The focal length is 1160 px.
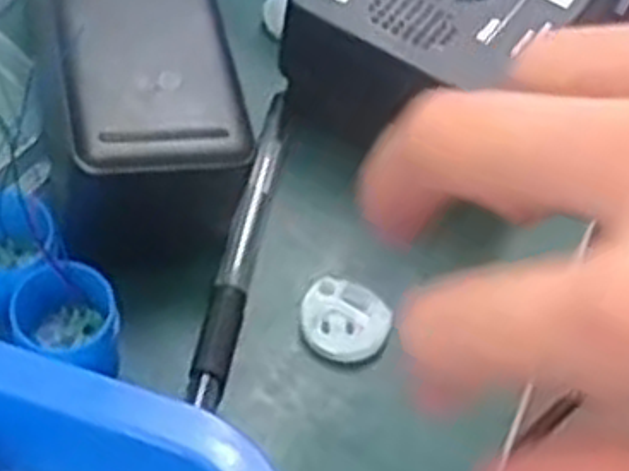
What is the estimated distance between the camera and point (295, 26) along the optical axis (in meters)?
0.368

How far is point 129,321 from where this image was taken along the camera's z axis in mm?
355

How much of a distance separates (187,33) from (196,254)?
68 mm

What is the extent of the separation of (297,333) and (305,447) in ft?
0.117

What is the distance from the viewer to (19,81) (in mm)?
384

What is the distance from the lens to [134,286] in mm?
357

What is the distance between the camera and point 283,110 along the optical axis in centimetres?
39.4

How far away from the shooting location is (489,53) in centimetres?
35.6

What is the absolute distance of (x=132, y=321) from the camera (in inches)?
14.00

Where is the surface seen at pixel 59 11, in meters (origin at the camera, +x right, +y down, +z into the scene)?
(-0.079, -0.070, 0.352)

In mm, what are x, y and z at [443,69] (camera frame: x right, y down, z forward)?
(37, -49, 351)

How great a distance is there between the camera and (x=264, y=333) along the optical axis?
353 mm

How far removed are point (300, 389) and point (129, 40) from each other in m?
0.115

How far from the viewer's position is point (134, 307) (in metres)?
0.356

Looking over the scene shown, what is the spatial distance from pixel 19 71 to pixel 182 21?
72 millimetres

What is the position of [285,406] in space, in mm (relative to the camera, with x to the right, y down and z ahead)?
(-9, 49, 341)
